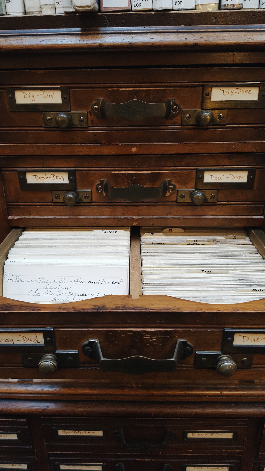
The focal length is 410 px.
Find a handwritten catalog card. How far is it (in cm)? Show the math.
Position in the image: (68, 265)
Endpoints: (3, 273), (128, 257)
Apparent span = sqrt((128 - 3)^2 + (273 - 257)^2) = 126 px
Actual span ≈ 14.4 cm
Depth = focal length * actual span / apparent span = 410 * 14.4 / 126 = 46.9 cm
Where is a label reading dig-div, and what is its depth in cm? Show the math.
Position in the image: (37, 96)
Endpoints: (14, 97), (61, 96)
Apparent span = sqrt((61 - 14)^2 + (97 - 96)^2) = 47 px
Actual span ≈ 5.3 cm
Depth = focal length * actual span / apparent span = 410 * 5.3 / 47 = 46.2 cm
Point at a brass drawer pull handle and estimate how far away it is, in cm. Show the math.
Position in the image: (137, 359)
Endpoints: (83, 352), (190, 354)
Apparent span = sqrt((190 - 83)^2 + (354 - 352)^2) = 107 px
Actual span ≈ 9.8 cm
Depth = focal length * actual span / apparent span = 410 * 9.8 / 107 = 37.6 cm
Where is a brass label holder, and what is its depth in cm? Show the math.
Position in the image: (38, 105)
Endpoints: (6, 99), (69, 100)
Apparent span = sqrt((69 - 6)^2 + (100 - 99)^2) = 63 px
Actual span ≈ 7.1 cm
Depth = focal length * actual span / apparent span = 410 * 7.1 / 63 = 46.2 cm
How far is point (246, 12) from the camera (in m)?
0.429
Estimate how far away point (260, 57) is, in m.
0.443
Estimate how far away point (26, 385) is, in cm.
42.5
